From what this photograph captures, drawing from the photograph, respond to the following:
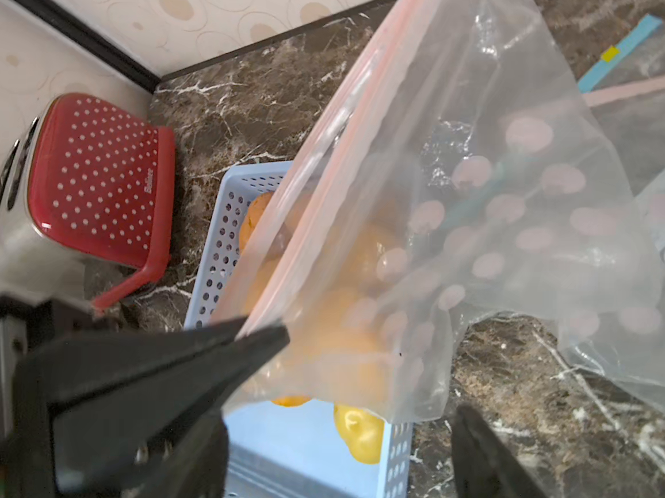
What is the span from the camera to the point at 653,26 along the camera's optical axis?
33.8 centimetres

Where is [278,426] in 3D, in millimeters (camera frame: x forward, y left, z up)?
(442, 58, -179)

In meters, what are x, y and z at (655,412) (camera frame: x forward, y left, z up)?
(0.286, -0.233, -0.109)

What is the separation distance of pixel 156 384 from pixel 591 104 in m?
0.410

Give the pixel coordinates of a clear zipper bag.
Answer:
(475, 136)

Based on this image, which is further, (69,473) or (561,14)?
(561,14)

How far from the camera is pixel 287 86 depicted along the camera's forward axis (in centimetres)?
58.0

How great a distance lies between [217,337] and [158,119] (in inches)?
28.52

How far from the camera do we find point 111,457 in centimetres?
12.6

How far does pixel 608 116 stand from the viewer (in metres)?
0.341

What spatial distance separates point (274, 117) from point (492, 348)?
1.380 ft

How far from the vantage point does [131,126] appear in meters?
0.611

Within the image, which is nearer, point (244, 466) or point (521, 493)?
point (521, 493)

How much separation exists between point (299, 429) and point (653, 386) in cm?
31.4

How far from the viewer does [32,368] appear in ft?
0.446

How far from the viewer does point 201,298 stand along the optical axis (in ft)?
1.460

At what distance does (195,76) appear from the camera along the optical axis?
28.48 inches

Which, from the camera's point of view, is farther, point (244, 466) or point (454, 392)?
point (244, 466)
